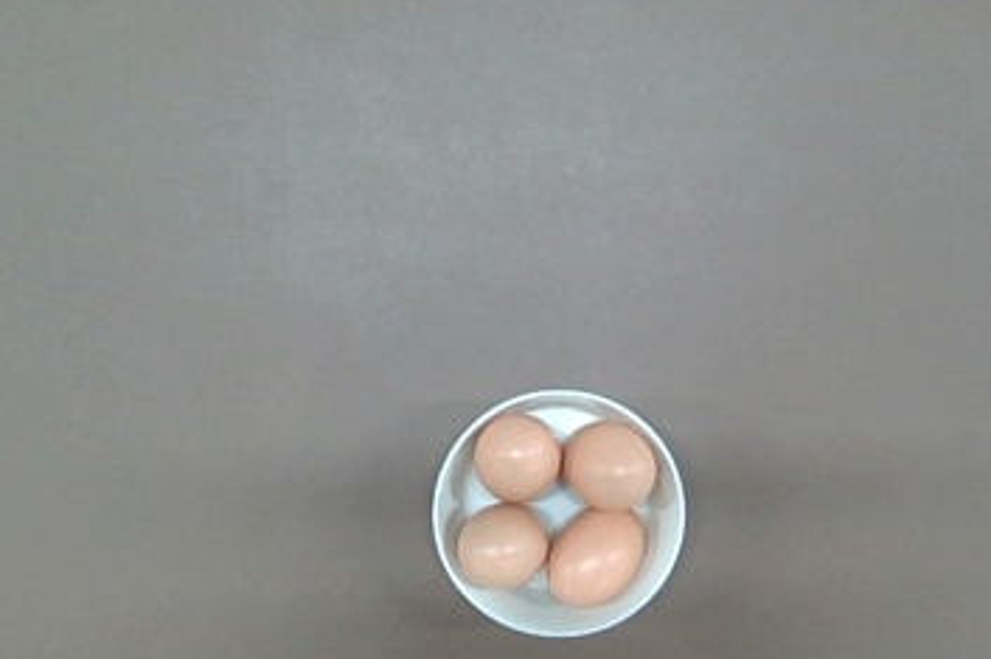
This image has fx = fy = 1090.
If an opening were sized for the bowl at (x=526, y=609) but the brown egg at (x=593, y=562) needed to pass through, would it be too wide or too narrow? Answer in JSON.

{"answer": "too wide"}

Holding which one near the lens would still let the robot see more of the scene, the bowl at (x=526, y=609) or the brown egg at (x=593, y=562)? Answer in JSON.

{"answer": "the brown egg"}

